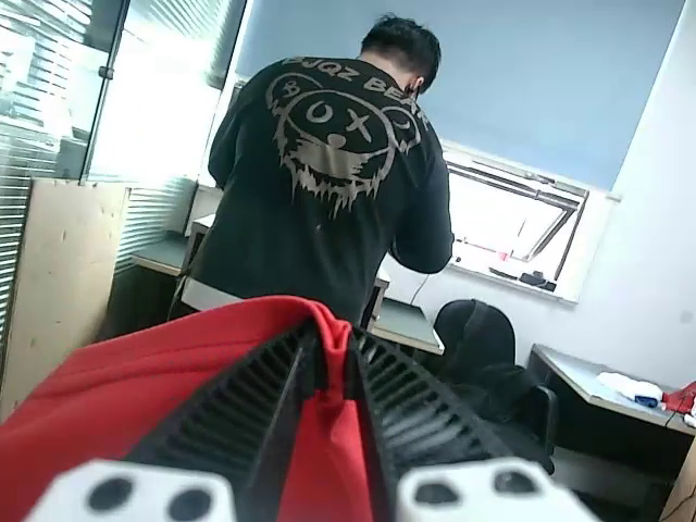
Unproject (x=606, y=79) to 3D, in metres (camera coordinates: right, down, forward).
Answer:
(1.101, -0.809, 2.195)

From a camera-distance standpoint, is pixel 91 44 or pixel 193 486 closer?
pixel 193 486

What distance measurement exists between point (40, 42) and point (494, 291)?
199.1 centimetres

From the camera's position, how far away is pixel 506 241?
235.2 centimetres

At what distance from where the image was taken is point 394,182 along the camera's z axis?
88.9cm

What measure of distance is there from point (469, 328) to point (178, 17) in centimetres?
161.9

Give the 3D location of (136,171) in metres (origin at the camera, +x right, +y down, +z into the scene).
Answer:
(-0.688, -0.279, 1.521)

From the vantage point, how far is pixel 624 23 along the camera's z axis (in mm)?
2159

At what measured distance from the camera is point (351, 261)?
0.898 meters

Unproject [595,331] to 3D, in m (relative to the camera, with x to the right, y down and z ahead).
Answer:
(1.161, 0.343, 2.420)

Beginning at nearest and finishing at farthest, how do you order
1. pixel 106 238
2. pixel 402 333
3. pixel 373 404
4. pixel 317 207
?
pixel 373 404 < pixel 317 207 < pixel 106 238 < pixel 402 333

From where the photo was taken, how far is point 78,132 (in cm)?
117.9

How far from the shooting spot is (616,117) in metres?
2.225

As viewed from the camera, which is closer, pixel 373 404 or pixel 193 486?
pixel 193 486

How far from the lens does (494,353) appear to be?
2203mm

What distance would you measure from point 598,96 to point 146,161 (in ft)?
6.263

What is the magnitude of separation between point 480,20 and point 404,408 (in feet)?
7.750

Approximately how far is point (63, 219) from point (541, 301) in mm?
2023

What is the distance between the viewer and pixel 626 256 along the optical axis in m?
2.362

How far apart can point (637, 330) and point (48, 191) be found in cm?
250.3

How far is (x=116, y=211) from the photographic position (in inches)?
55.57

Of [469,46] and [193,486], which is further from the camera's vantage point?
[469,46]

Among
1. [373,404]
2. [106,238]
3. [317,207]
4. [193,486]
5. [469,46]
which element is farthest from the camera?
[469,46]
